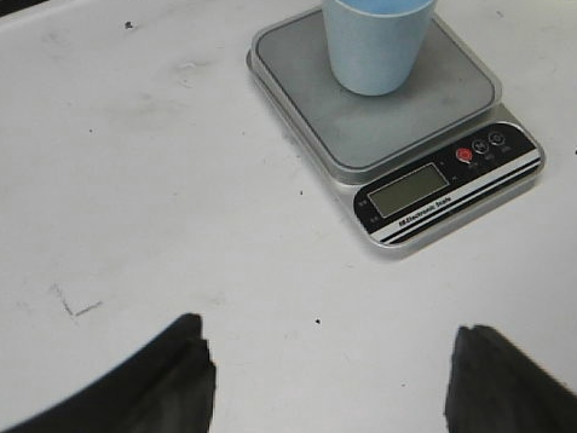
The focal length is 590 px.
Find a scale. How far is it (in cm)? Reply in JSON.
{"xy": [417, 159], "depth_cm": 41.1}
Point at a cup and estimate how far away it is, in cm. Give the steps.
Pixel: (378, 4)
Opposite edges: (325, 29), (427, 29)
Apparent span = 427 - 325 = 102 px
True span ≈ 6.4 cm
Distance from the camera = focal length * true span / apparent span = 590 * 6.4 / 102 = 37.0 cm
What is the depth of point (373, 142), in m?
0.401
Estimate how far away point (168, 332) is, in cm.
10.6
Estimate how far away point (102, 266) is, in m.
0.387
